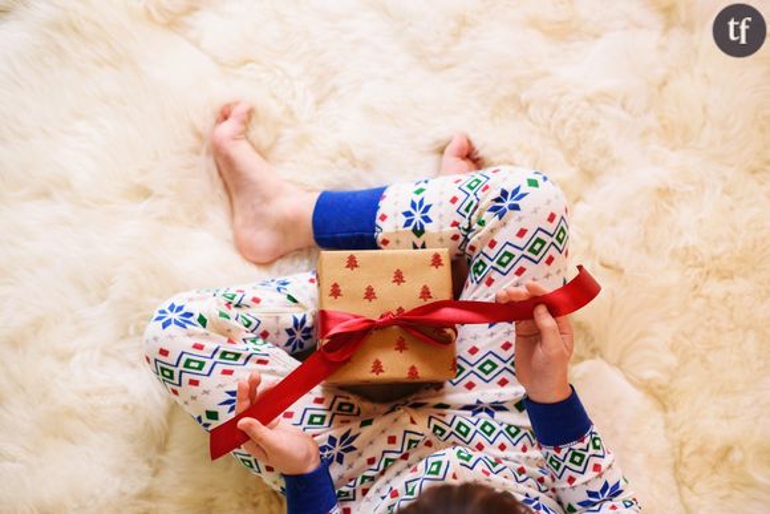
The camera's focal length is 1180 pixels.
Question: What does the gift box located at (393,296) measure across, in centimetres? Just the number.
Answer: 13.1

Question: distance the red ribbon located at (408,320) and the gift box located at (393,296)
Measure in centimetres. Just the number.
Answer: 3.0

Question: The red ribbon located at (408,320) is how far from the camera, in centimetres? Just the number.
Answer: 106.2

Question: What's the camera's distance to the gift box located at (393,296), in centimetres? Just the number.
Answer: 107.9

